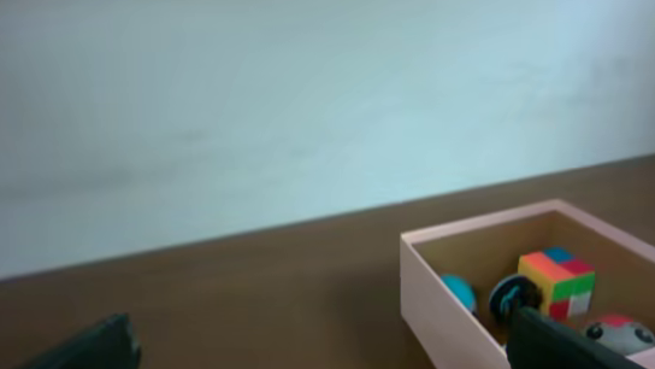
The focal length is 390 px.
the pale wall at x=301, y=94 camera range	581 mm
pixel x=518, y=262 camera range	435 mm
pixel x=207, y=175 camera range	592 mm
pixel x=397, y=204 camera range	677 mm
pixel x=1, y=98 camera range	496 mm
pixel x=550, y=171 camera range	738 mm
